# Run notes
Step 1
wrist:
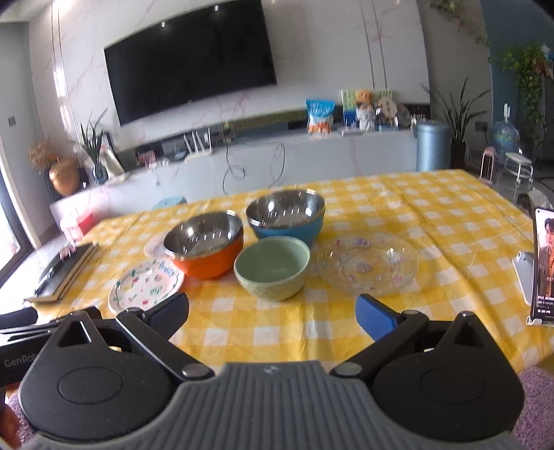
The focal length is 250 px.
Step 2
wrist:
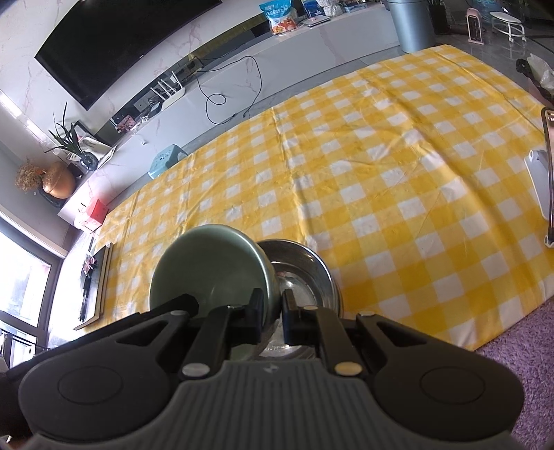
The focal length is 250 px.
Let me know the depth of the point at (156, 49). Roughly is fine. 1.2 metres
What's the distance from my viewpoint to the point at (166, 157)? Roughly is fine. 1.3 metres
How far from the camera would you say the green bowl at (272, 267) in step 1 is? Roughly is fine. 0.4 metres
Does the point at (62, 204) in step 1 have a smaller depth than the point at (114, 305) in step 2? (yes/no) No
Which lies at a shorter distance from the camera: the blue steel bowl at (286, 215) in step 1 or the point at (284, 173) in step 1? The blue steel bowl at (286, 215) in step 1
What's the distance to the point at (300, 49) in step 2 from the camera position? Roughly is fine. 1.2 metres
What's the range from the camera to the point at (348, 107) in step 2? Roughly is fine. 0.4 metres
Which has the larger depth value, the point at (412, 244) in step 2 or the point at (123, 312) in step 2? The point at (123, 312) in step 2
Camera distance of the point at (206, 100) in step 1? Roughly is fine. 1.6 metres
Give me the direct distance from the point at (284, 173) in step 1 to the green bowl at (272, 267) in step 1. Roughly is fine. 1.3 metres
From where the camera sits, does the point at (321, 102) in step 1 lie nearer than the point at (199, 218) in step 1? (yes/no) No
